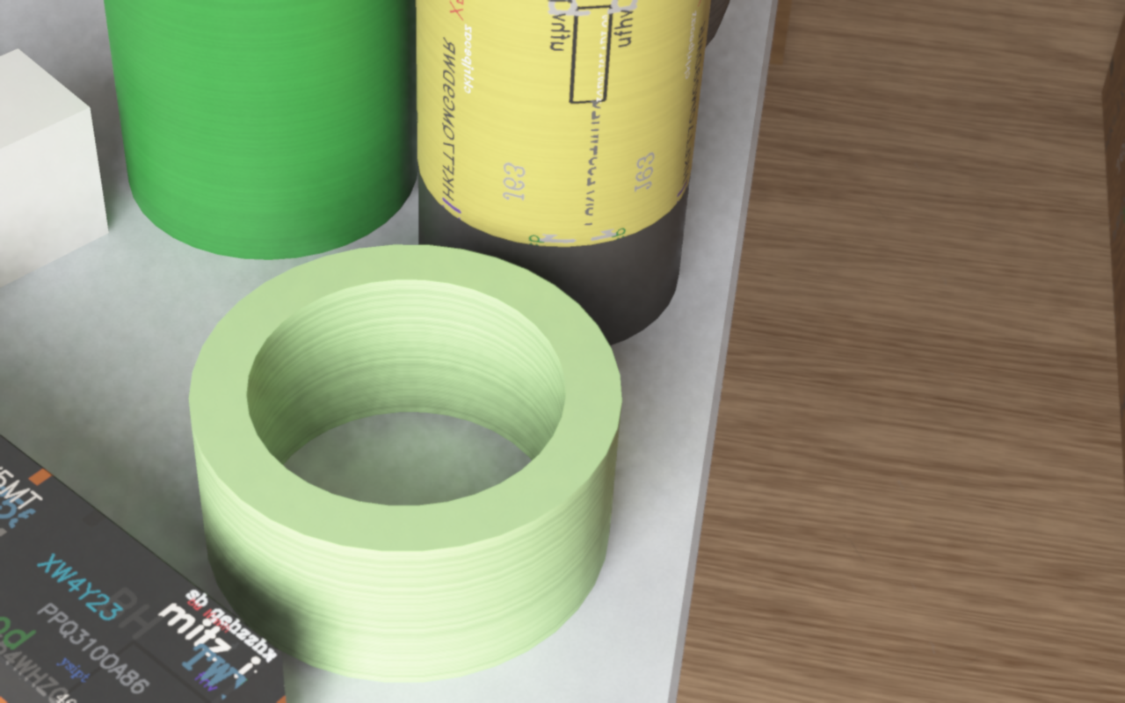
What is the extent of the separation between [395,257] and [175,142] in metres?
0.09

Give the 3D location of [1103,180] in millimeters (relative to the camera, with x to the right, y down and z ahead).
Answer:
(430, -136, 1595)

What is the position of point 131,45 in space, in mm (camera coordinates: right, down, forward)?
(-117, -83, 545)

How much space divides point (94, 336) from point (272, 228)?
0.192 feet

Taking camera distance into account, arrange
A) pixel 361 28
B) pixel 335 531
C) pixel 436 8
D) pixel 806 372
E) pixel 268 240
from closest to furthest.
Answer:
pixel 335 531, pixel 436 8, pixel 361 28, pixel 268 240, pixel 806 372

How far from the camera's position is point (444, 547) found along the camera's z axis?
44.3 centimetres

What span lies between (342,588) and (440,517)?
2.8 cm

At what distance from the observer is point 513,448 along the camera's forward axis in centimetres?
53.1

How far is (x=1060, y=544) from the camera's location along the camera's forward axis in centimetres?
131.7

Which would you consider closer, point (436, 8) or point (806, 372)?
point (436, 8)

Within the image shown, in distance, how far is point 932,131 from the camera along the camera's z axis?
5.351 ft

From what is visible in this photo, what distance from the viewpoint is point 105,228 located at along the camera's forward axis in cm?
58.4

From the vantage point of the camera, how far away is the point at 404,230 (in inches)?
23.33

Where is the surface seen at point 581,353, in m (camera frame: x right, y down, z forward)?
(0.005, 0.001, 0.489)

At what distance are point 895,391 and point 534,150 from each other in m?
0.94

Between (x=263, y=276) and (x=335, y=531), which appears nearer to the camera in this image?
(x=335, y=531)

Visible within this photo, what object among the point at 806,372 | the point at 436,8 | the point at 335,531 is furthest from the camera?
the point at 806,372

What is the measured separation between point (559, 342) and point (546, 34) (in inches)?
2.94

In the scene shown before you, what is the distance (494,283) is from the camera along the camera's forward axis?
506mm

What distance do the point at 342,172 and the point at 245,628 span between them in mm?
172

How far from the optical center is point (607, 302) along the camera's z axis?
0.55 metres

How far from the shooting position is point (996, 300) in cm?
148.6

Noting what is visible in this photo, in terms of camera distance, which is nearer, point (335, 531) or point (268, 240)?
point (335, 531)
